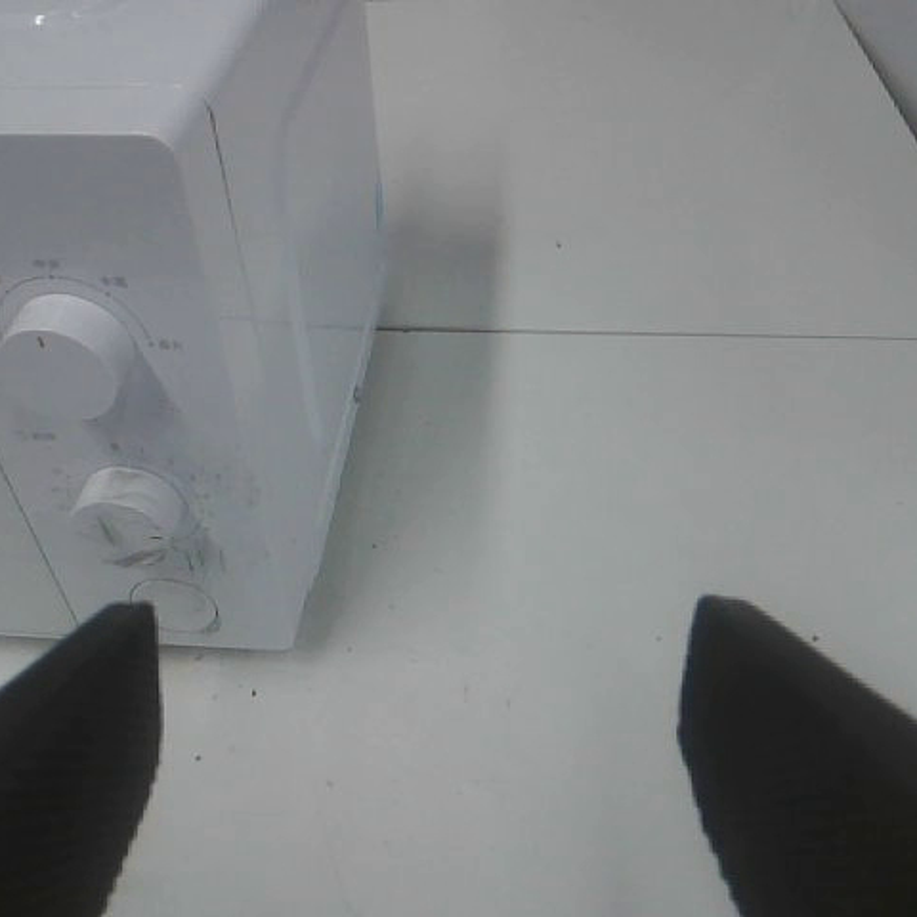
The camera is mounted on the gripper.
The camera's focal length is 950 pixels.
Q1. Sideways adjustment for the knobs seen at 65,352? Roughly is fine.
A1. 4 in to the left

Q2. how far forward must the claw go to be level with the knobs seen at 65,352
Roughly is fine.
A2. About 7 in

